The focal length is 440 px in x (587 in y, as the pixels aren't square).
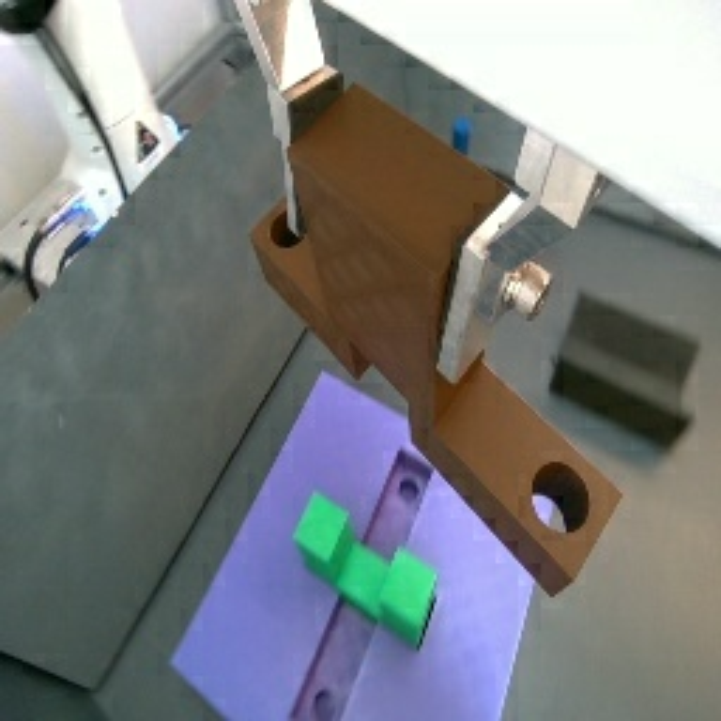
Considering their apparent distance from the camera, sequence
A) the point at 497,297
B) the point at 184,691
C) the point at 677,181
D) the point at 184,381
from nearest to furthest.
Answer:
1. the point at 677,181
2. the point at 497,297
3. the point at 184,691
4. the point at 184,381

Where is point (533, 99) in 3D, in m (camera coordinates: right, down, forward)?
(0.028, -0.031, 0.068)

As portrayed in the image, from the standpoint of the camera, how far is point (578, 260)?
548mm

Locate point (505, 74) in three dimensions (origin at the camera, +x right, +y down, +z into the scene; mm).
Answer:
(24, -35, 70)

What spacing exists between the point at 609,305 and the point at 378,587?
33.5 centimetres

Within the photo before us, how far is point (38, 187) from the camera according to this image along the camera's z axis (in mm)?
708

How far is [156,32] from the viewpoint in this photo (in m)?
0.807

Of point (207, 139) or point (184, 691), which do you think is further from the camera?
point (207, 139)

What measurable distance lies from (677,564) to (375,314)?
382 millimetres

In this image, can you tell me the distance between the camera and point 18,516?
14.13 inches

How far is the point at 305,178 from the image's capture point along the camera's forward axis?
0.495 ft

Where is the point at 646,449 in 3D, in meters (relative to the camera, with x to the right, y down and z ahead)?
(0.292, 0.064, 0.434)

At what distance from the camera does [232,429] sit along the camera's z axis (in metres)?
0.473

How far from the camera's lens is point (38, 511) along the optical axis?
0.367 metres

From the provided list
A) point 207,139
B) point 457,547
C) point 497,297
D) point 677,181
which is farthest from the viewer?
point 207,139

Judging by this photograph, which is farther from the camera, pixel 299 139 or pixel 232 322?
pixel 232 322

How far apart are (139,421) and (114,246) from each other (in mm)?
127

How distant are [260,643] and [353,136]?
30.3cm

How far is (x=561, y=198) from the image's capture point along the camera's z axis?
0.310 ft

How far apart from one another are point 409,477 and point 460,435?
234mm

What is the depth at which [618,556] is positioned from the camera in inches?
15.45

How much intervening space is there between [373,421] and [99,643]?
0.286 metres

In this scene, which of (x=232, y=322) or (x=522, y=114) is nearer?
(x=522, y=114)
